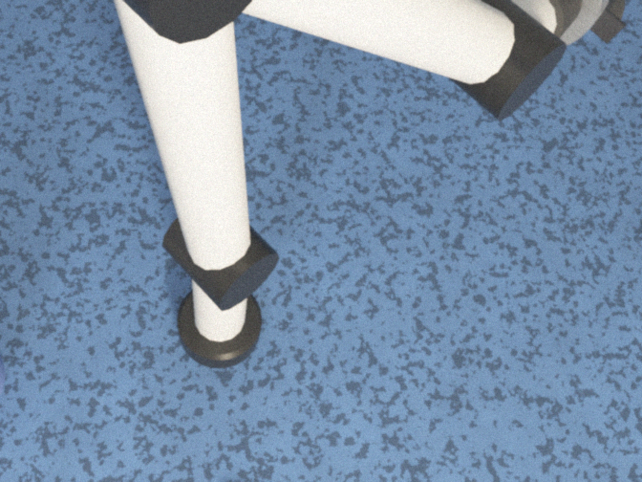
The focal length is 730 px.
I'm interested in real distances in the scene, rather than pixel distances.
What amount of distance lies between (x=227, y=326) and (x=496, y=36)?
0.336 metres

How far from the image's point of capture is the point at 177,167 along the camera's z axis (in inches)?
14.90

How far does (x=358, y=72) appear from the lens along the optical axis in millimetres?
865

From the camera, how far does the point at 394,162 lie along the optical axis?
2.676ft

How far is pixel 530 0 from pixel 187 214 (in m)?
0.269

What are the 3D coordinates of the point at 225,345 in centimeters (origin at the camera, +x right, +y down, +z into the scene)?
(-8.7, 9.5, 66.2)

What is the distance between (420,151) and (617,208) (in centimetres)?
22.4

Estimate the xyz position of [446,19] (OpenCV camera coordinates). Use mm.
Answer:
(63, -112, 374)

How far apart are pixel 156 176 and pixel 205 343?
0.207 m

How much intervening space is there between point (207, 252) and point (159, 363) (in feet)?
0.775

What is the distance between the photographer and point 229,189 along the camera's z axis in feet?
1.348

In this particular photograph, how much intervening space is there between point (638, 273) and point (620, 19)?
0.982 ft

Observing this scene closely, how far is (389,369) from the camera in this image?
0.710 metres

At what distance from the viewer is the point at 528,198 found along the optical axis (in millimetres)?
817

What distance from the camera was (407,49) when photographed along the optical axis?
0.370m

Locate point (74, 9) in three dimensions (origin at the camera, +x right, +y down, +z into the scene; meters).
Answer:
(-0.293, -0.275, 0.853)

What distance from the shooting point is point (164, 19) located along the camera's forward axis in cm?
24.0

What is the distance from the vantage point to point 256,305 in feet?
2.245
